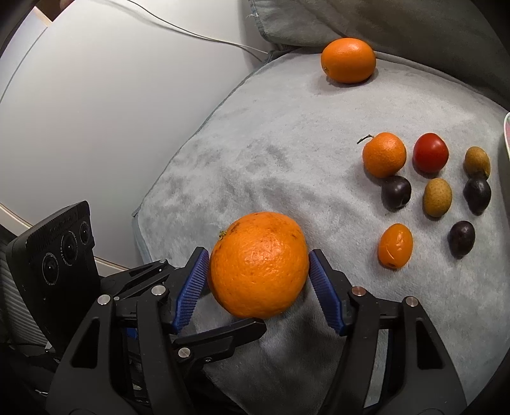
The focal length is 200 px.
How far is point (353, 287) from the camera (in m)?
0.075
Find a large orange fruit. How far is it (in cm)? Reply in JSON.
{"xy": [259, 261], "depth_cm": 9.6}
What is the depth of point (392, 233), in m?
0.099
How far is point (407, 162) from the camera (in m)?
0.127
